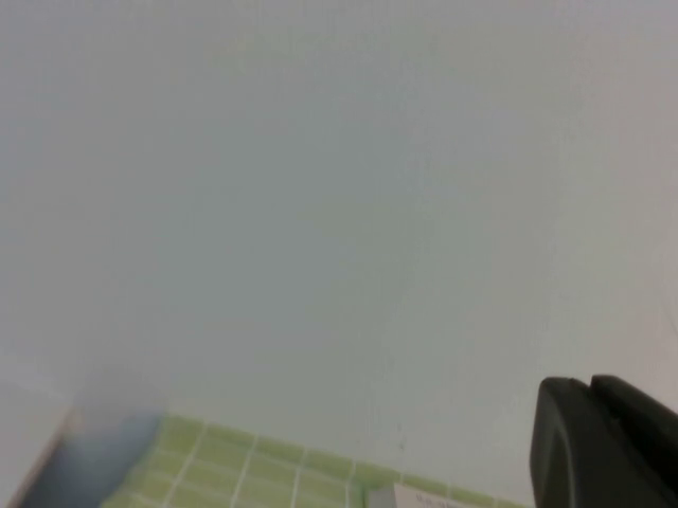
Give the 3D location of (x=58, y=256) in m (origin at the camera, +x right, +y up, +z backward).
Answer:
(-0.239, 0.005, -0.558)

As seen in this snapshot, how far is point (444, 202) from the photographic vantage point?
1.853 feet

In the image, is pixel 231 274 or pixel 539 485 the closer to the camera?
pixel 539 485

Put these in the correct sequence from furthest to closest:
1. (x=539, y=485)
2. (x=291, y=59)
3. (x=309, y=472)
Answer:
(x=309, y=472)
(x=291, y=59)
(x=539, y=485)

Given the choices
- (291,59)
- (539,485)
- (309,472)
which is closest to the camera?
(539,485)

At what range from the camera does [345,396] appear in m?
0.610

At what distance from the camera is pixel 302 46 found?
517mm

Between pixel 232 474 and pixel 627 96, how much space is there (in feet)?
1.557

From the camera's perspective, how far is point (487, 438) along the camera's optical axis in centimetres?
62.7

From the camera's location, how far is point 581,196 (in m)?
0.568

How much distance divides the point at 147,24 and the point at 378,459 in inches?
17.40

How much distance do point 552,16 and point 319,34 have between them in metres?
0.192

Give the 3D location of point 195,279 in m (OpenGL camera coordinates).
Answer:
(-0.125, -0.016, -0.570)

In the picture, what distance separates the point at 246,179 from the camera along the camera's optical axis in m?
0.548

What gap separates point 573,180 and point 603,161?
0.096 feet

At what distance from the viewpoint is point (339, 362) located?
60.1 cm

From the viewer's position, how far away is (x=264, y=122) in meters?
0.534

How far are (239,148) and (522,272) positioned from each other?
0.276 meters

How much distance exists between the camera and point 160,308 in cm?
57.6

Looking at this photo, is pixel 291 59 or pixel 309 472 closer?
pixel 291 59

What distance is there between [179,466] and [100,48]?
35.3cm

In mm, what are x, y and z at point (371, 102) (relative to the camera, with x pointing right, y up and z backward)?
(30, 134, -535)

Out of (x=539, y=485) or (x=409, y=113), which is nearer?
(x=539, y=485)
